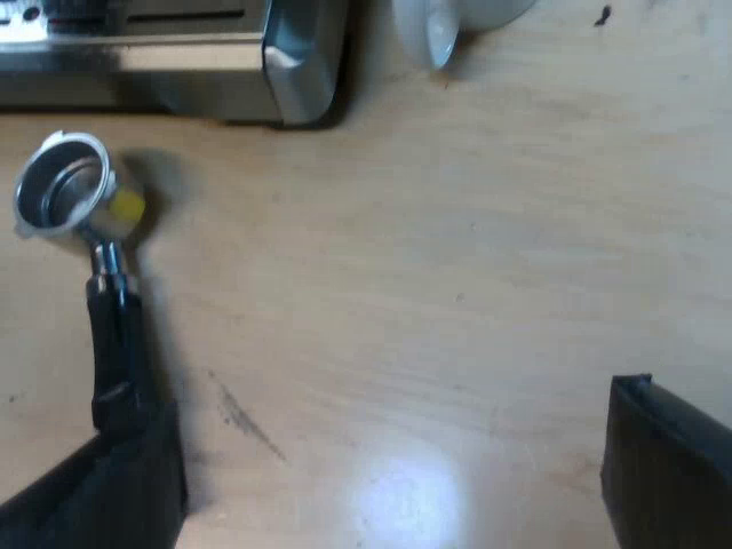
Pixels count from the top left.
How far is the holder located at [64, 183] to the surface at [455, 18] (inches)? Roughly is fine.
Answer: roughly 9in
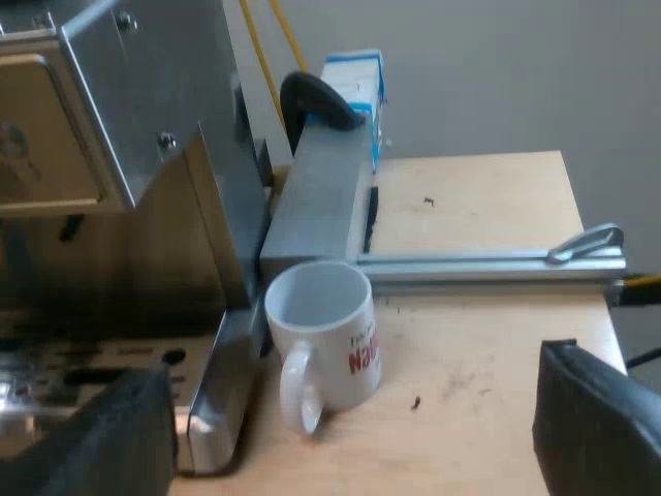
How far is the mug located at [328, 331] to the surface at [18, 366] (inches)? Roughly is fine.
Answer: roughly 10in
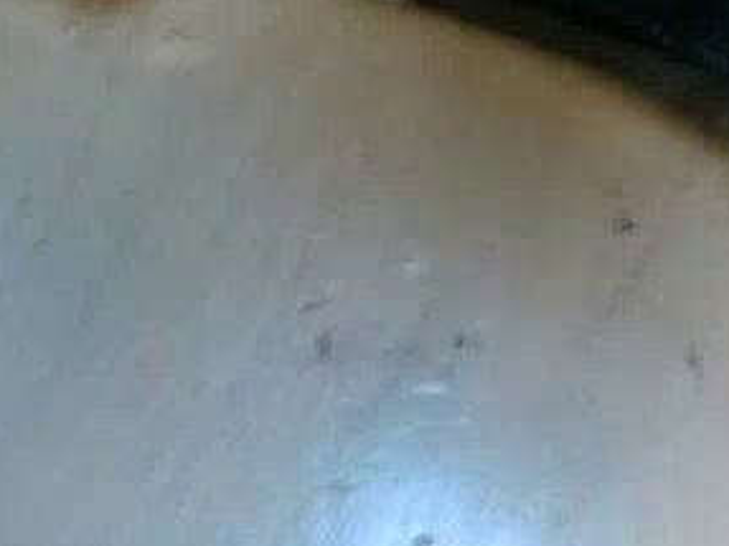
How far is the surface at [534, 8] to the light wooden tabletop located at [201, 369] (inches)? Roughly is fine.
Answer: roughly 3in
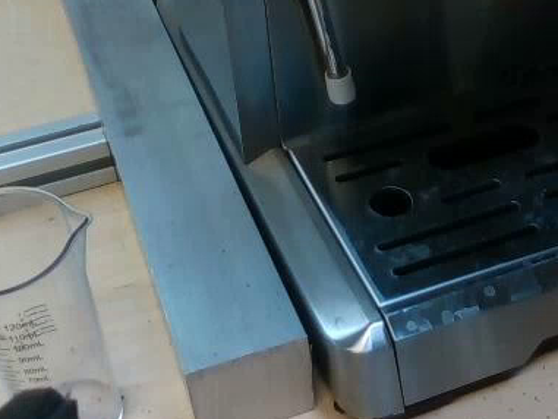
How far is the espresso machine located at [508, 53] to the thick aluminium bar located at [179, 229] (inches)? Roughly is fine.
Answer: roughly 7in
